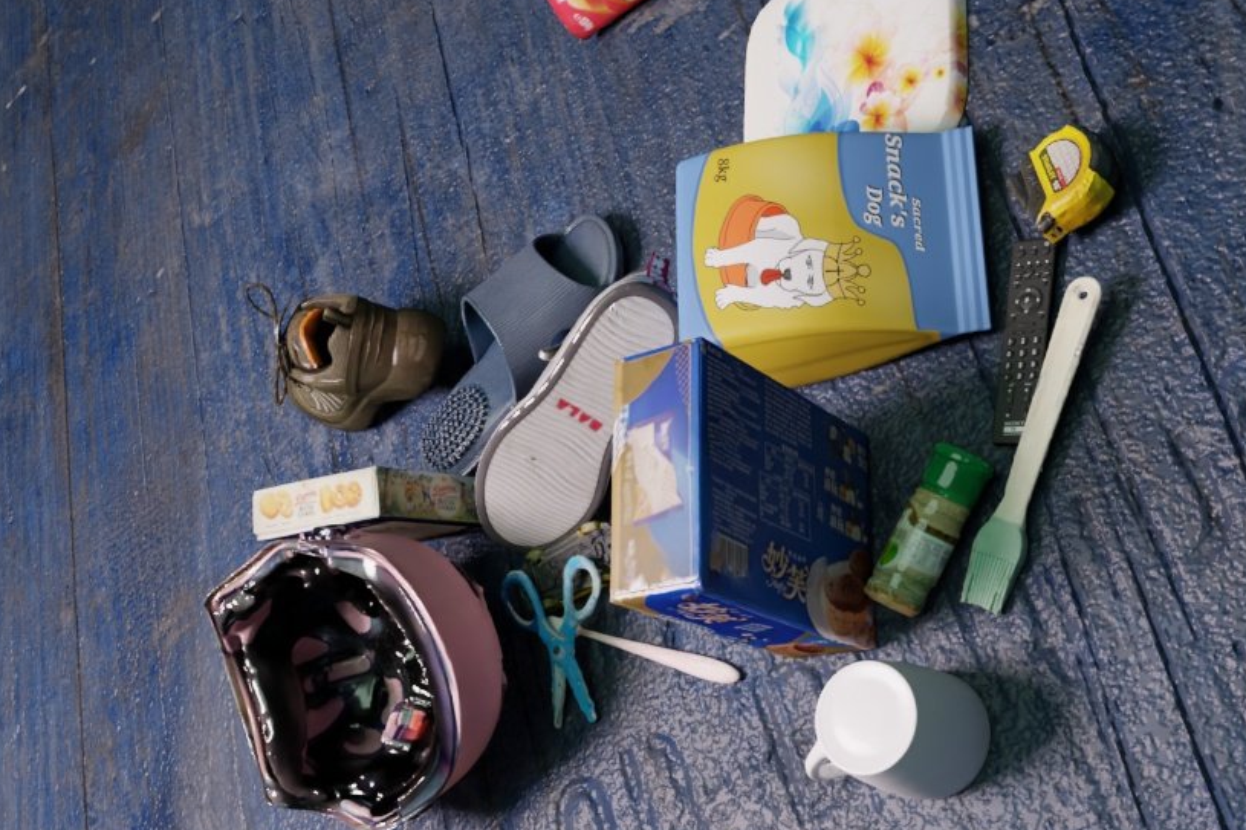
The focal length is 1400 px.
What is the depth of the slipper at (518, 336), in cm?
115.0
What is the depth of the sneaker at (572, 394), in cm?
108.1
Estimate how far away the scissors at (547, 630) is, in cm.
106.7
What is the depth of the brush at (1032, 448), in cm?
87.7
